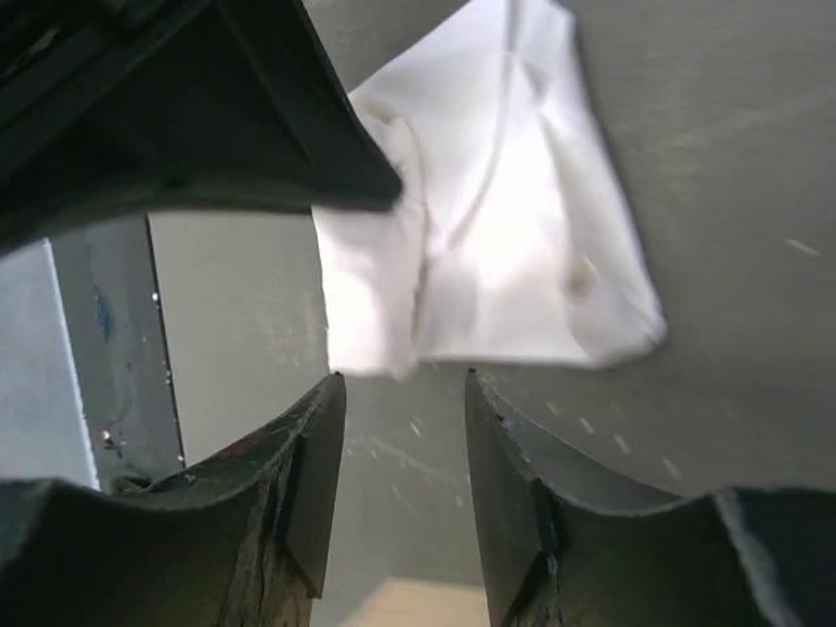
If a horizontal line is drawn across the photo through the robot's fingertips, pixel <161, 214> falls above it.
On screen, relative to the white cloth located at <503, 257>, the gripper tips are lower.
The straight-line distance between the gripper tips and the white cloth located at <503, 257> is 5.3cm.
